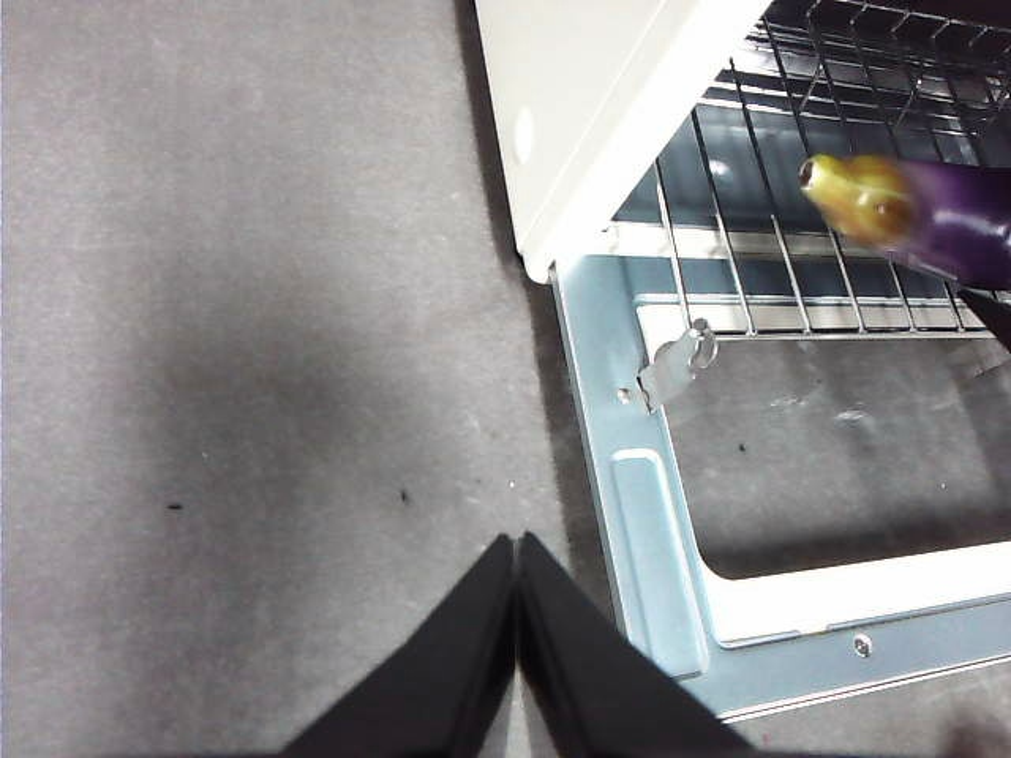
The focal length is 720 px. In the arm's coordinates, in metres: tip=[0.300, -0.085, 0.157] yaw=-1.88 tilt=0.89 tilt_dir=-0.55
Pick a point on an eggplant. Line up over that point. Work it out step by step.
Eggplant: at (932, 217)
Where the gripper would land: (404, 660)
Error right in the picture ~ 0.168 m
Error up in the picture ~ 0.146 m
Picture right, in the arm's axes = (cos(yaw), sin(yaw)) = (cos(-1.88), sin(-1.88)) = (-0.304, -0.953)
Picture up, in the arm's axes = (-sin(yaw), cos(yaw)) = (0.953, -0.304)
Move = error right * picture right + error up * picture up = 0.168 * (-0.304, -0.953) + 0.146 * (0.953, -0.304) = (0.088, -0.204) m
Target = tip + move = (0.300, -0.085) + (0.088, -0.204) = (0.388, -0.289) m
Distance to move = sqrt(0.088**2 + (-0.204)**2) = 0.222 m
Lined up to begin with (within 0.02 m)? 0.222 >= 0.02, so no
